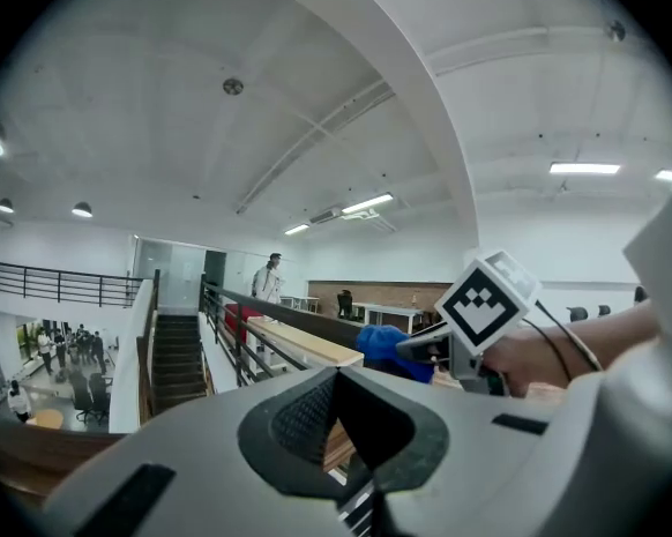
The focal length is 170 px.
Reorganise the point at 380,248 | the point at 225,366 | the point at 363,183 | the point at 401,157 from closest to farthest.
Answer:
1. the point at 225,366
2. the point at 401,157
3. the point at 363,183
4. the point at 380,248

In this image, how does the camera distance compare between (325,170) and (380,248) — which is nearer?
(325,170)

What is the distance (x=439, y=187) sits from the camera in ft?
10.45

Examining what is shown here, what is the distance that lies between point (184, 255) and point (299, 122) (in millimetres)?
6556

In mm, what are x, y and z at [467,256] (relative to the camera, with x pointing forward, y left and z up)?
(3150, -2721, 277)

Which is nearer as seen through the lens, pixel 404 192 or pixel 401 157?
pixel 401 157

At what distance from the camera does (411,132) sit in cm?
212.5

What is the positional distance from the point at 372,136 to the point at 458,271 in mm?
3161

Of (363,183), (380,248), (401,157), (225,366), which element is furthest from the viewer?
(380,248)

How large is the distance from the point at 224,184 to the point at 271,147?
2.05 m

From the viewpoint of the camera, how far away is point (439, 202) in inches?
145.71

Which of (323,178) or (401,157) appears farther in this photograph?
(323,178)

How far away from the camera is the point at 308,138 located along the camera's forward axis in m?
2.45

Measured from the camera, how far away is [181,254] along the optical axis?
18.221 feet

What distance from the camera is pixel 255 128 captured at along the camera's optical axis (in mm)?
2376

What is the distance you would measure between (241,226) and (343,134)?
4.71 metres

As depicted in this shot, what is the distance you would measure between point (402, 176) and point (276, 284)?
3192mm

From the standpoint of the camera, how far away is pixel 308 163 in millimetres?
3133

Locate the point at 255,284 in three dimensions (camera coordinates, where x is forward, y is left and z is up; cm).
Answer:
(296.8, 144.3, -27.9)

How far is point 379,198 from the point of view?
3195 mm

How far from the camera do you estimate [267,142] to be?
2.71 metres

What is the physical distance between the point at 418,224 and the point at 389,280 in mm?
1622

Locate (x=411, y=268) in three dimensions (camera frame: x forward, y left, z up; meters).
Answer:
(4.177, -1.891, 0.015)
